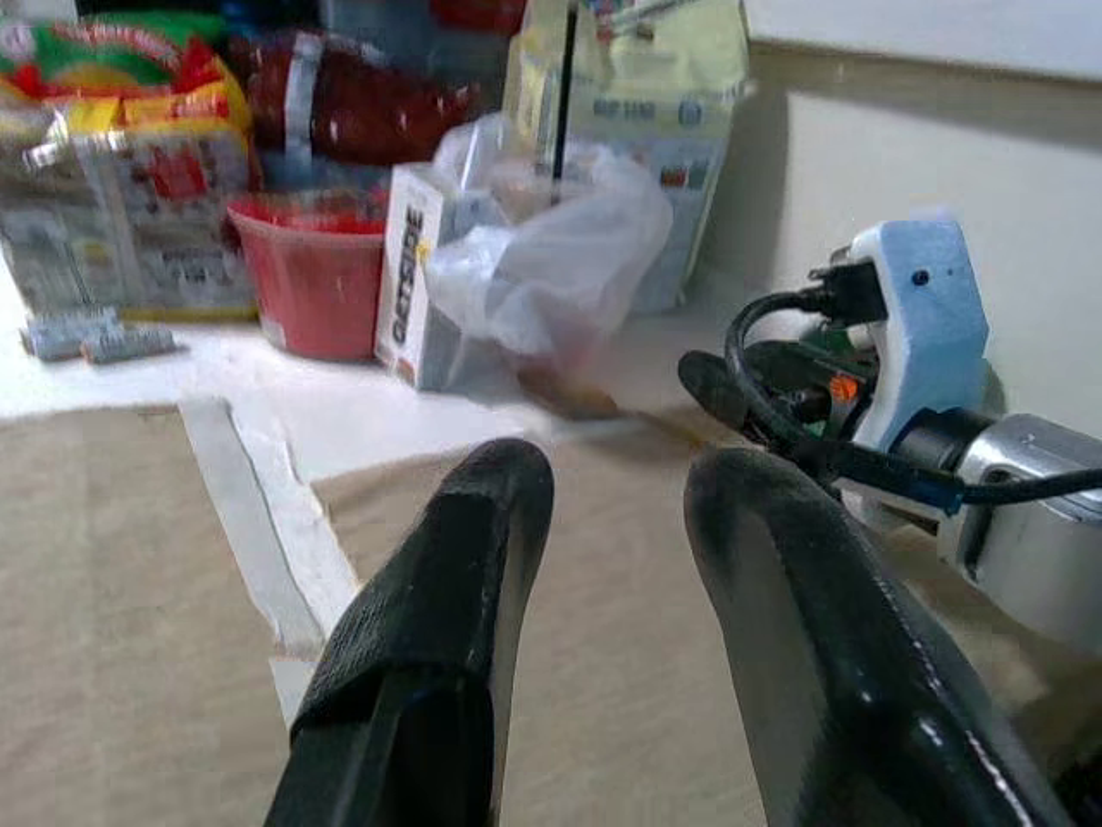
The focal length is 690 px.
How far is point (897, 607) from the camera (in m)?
0.062
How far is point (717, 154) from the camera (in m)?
0.502
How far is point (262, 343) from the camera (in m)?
0.460
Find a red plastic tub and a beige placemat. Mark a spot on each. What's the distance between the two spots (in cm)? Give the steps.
Red plastic tub: pixel (312, 245), depth ≈ 40.1 cm
Beige placemat: pixel (140, 707), depth ≈ 21.9 cm
Offset in the image plane ≈ 19.0 cm
Depth offset = 40.1 - 21.9 = 18.2 cm
Total distance = sqrt(offset in the image plane^2 + depth offset^2) = sqrt(19.0^2 + 18.2^2) = 26.3 cm
